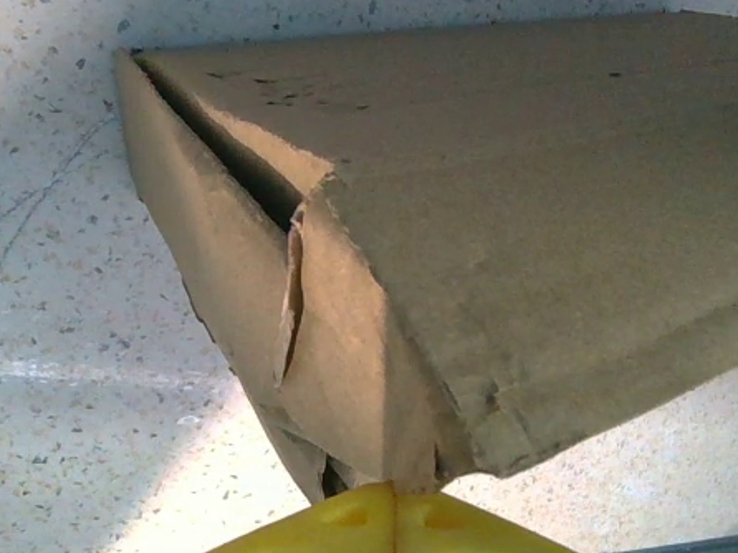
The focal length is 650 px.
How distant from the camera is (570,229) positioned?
0.112 meters

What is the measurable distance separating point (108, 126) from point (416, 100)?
0.123 meters

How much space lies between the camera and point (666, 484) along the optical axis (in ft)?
1.721

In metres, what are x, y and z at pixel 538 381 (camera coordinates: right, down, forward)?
(0.023, 0.014, 0.086)

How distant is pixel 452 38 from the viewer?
231 millimetres

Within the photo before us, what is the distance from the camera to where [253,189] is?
0.143 metres

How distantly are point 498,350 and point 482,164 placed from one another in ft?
0.165

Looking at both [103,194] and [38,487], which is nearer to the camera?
[103,194]

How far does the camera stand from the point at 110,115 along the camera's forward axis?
226mm

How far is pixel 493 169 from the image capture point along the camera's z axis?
0.125 metres

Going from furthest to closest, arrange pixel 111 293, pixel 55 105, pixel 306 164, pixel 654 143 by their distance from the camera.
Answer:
pixel 111 293 → pixel 55 105 → pixel 654 143 → pixel 306 164

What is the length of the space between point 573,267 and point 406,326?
0.033 metres

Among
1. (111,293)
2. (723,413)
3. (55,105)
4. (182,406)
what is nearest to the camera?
(55,105)

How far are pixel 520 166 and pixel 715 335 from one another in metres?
0.049

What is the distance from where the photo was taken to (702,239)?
11.6 cm

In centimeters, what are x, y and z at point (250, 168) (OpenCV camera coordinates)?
(-2.6, -2.4, 14.2)

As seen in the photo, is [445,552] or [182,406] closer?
[445,552]

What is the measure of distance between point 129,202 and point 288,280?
14.7cm

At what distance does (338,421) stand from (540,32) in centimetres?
19.8

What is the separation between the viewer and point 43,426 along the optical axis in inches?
9.97

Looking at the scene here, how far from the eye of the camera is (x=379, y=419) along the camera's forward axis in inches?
3.81

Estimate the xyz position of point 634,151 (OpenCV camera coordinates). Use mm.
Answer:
(58, -27, 140)

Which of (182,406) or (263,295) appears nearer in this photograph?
(263,295)
